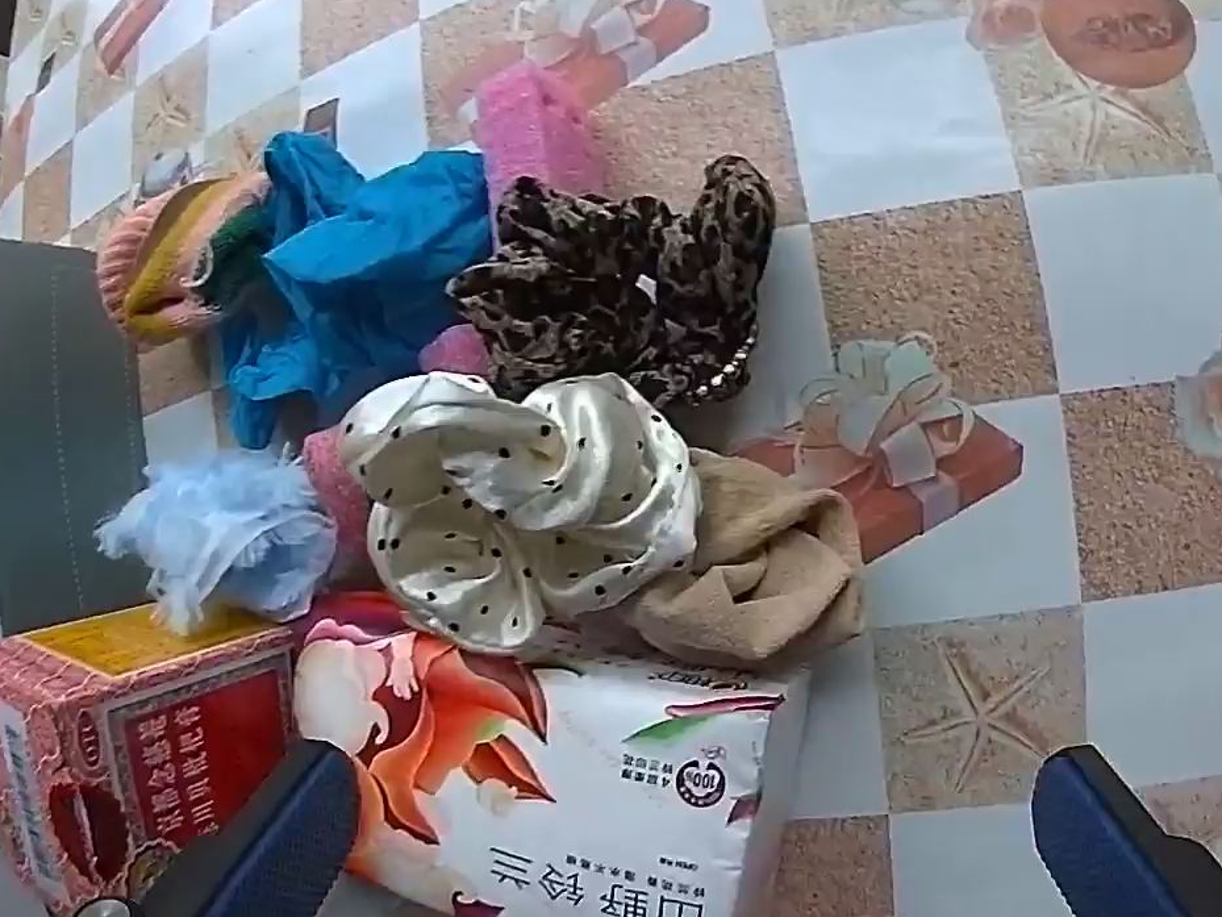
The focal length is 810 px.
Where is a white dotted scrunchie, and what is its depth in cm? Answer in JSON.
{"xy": [511, 513], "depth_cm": 16.4}
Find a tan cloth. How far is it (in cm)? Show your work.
Location: (766, 586)
Edges: (725, 663), (790, 482)
Apparent size = sqrt((790 - 725)**2 + (663 - 482)**2) = 192 px
Real size ~ 5.1 cm
Distance = focal length * real size / apparent size = 810 * 5.1 / 192 = 21.5 cm
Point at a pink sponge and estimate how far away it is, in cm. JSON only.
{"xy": [533, 128], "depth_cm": 21.2}
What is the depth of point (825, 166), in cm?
23.3
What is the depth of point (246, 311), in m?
0.274
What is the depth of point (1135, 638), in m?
0.219
